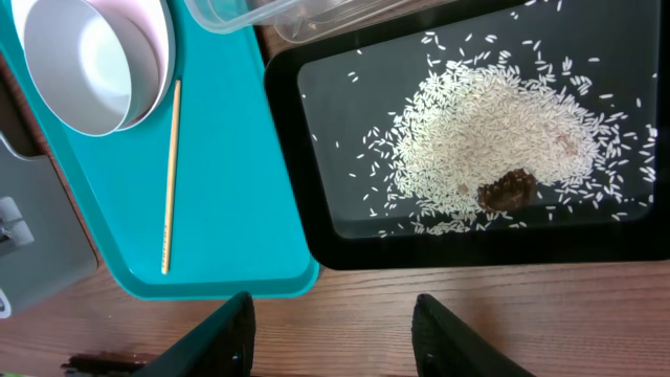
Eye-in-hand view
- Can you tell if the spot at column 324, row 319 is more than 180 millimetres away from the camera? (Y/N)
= Y
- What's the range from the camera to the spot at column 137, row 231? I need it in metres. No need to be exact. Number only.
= 0.42
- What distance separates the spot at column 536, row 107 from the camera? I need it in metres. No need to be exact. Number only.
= 0.24
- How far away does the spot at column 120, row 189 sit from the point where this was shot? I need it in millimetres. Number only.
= 403
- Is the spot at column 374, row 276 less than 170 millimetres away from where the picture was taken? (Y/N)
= N
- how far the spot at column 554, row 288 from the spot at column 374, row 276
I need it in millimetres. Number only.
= 154
